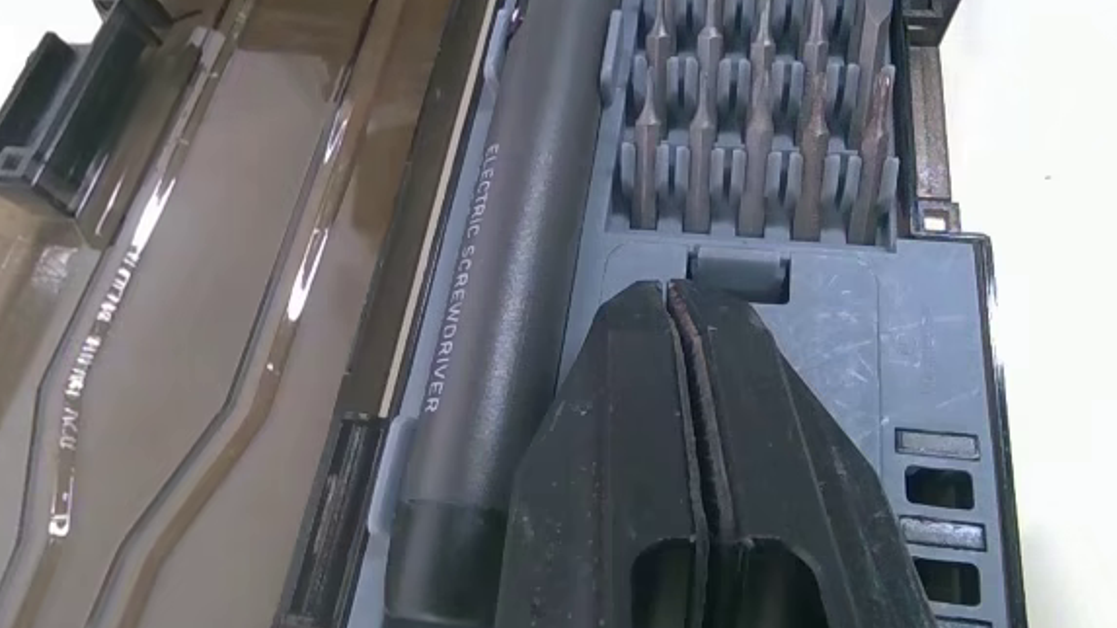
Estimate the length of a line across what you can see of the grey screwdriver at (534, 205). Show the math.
Real span ~ 1.4 cm
Opposite edges: (484, 193), (582, 217)
Span in the image = sqrt((582 - 484)**2 + (217 - 193)**2) = 101 px
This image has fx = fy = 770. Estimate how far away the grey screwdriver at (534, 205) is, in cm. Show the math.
Depth = focal length * real span / span in the image = 770 * 1.4 / 101 = 10.7 cm
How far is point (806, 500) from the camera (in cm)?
6.0
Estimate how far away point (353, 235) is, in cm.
13.7
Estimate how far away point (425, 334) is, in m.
0.107
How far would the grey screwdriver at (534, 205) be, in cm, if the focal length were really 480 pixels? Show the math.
Depth = focal length * real span / span in the image = 480 * 1.4 / 101 = 6.7 cm
